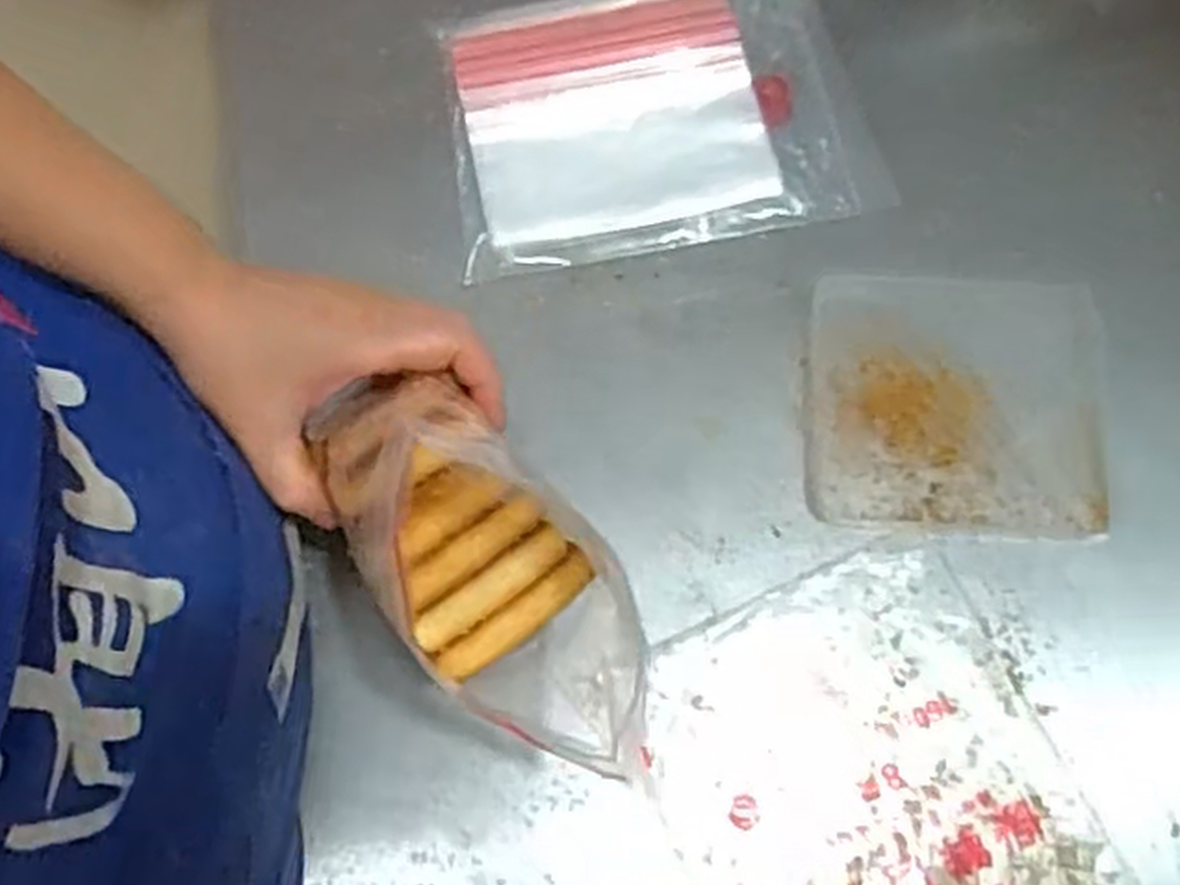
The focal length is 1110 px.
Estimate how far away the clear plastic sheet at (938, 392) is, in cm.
55.3
